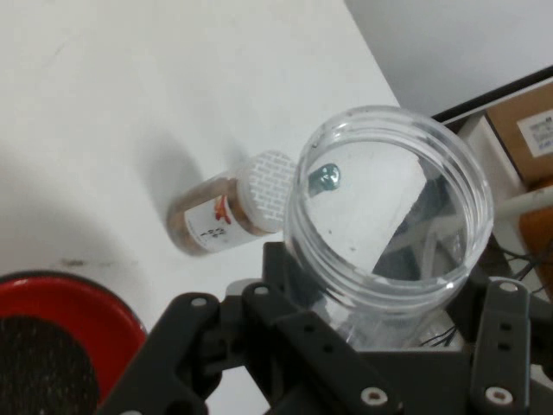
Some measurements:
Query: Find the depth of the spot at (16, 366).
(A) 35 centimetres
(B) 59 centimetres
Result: (A)
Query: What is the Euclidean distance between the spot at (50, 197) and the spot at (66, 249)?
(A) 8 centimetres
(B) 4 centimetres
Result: (B)
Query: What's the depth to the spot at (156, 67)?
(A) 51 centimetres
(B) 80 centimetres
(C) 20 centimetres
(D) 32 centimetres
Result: (A)
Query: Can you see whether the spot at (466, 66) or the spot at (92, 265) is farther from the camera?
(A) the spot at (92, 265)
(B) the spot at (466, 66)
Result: (B)
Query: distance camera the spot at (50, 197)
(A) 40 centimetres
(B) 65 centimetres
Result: (A)
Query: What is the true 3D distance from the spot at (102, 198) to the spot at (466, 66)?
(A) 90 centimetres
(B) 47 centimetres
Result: (A)
